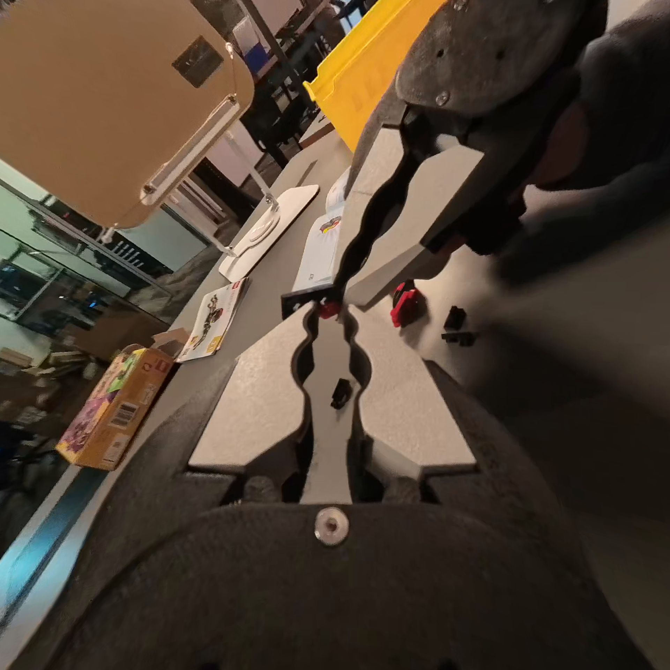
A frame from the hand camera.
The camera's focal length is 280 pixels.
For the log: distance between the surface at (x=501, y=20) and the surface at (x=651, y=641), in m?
0.219 m

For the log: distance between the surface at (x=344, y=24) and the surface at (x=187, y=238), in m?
3.537 m

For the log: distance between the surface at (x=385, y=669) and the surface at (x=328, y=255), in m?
0.320 m

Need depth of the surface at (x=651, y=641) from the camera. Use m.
0.084 m

